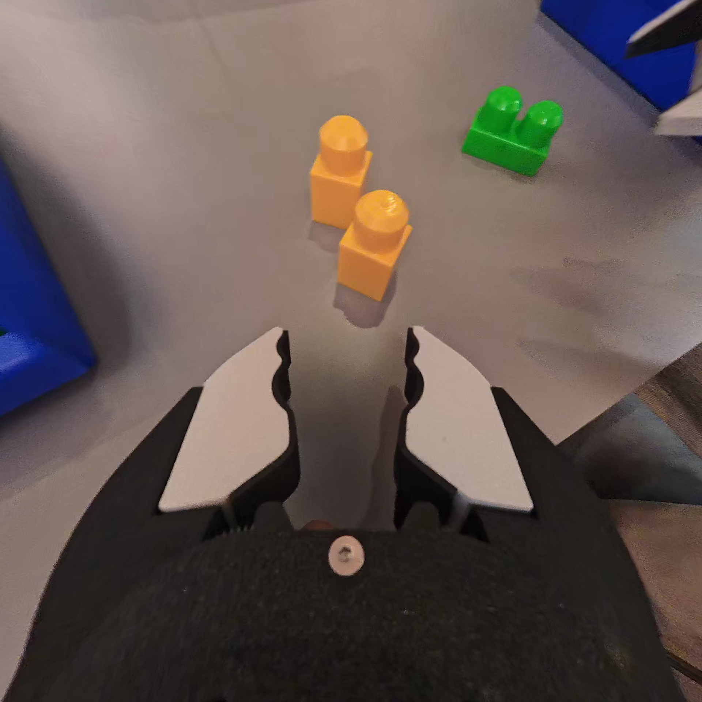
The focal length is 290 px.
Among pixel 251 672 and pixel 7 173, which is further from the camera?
pixel 7 173

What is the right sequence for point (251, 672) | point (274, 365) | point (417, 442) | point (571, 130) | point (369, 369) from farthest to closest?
point (571, 130), point (369, 369), point (274, 365), point (417, 442), point (251, 672)

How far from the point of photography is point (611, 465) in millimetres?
315

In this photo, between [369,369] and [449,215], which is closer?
[369,369]

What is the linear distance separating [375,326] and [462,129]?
0.697ft

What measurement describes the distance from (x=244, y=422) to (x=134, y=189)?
22.1 centimetres

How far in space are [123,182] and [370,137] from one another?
19.0 cm

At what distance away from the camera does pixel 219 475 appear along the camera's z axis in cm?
6.6

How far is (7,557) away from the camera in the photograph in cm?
12.8

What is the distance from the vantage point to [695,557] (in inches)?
8.21

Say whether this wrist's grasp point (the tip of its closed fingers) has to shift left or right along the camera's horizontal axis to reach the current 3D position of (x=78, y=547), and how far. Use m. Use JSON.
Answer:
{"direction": "left", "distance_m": 0.049}

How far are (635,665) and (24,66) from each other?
17.97 inches

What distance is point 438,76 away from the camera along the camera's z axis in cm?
28.6

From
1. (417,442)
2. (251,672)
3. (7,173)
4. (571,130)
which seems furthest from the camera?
(571,130)

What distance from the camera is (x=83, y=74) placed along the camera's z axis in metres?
0.243

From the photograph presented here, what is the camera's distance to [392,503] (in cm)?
14.9

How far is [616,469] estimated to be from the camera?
0.313 m

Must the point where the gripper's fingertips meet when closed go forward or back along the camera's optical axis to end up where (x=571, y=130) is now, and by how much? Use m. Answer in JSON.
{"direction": "forward", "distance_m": 0.130}

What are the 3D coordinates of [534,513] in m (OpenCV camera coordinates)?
(0.037, 0.033, 0.059)

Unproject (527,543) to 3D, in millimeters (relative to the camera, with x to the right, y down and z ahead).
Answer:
(32, 35, 54)

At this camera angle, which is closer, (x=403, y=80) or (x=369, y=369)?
(x=369, y=369)

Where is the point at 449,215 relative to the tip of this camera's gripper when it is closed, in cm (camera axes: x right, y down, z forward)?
(7.5, -9.3, 8.0)

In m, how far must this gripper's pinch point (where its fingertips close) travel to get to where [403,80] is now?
0.286

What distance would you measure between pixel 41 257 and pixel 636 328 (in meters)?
0.374

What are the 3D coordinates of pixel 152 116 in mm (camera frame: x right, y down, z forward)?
(-157, -185, 233)

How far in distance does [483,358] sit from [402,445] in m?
0.132

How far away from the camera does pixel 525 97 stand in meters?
0.285
